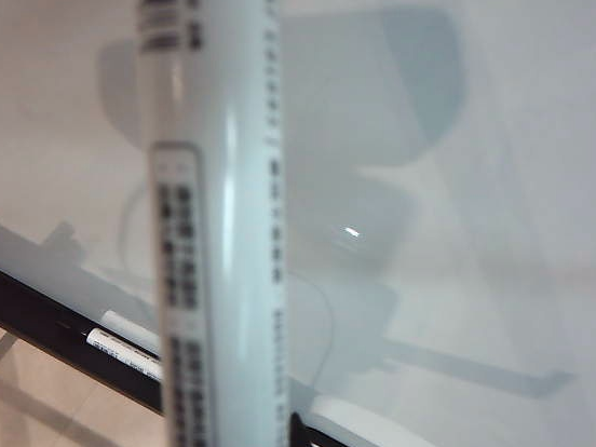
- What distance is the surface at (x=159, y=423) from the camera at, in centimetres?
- About 103.4 centimetres.
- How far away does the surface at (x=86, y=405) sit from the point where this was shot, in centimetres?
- About 104.3 centimetres.
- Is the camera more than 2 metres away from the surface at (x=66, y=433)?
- No.
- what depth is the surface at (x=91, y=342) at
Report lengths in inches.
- About 16.8 inches.
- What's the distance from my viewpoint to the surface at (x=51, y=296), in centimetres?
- About 44.5 centimetres.
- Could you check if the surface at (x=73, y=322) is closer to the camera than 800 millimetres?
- Yes.
